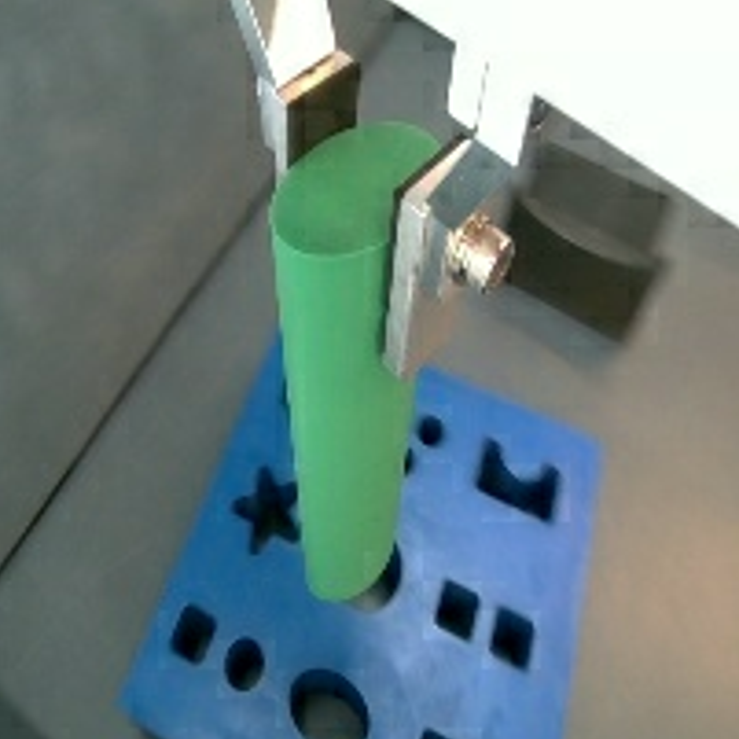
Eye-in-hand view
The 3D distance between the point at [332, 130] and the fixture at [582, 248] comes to 35 centimetres.
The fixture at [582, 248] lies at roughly 46 centimetres from the camera.
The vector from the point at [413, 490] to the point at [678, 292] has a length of 30 centimetres.
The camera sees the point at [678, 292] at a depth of 52 centimetres.
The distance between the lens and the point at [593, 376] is 47 centimetres.
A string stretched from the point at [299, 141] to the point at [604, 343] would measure 41 centimetres.
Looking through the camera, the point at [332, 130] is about 15 centimetres away.
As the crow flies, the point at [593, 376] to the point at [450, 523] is 19 centimetres.
